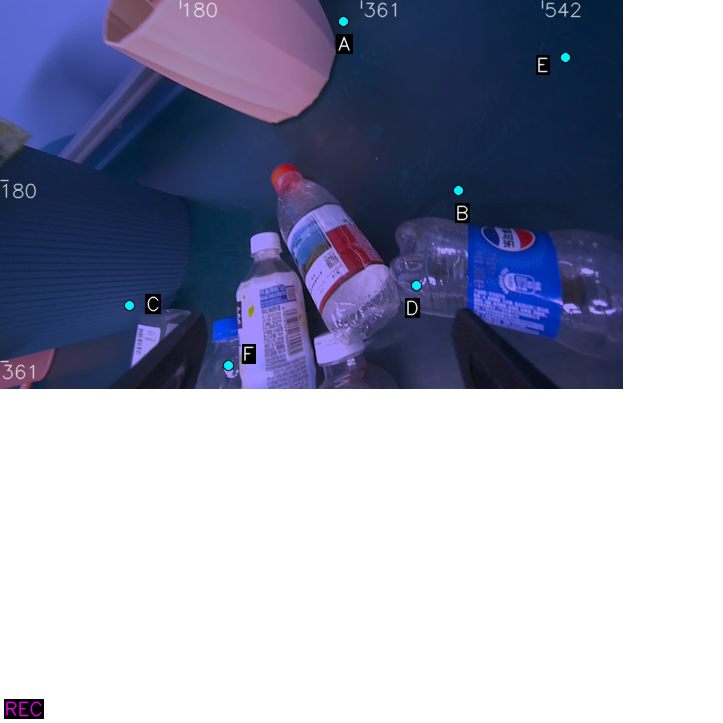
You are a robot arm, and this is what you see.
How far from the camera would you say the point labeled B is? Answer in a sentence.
The point labeled B appears at a camera distance of 20.9 centimeters.
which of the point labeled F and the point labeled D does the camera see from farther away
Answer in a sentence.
In this photo, of the point labeled F and the point labeled D, the more distant one is the point labeled F.
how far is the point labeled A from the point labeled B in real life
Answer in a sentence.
As the crow flies, the point labeled B to the point labeled A is 25.7 centimeters.
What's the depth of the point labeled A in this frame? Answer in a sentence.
In this image, the depth of the point labeled A is roughly 32.6 centimeters.
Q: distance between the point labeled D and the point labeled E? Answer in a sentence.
The Euclidean distance from the point labeled D to the point labeled E measures 20.7 centimeters.
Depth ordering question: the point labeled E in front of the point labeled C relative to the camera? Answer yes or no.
yes
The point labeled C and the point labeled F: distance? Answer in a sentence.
In the real scene, the point labeled C and the point labeled F are separated by 17.6 centimeters, point to point.
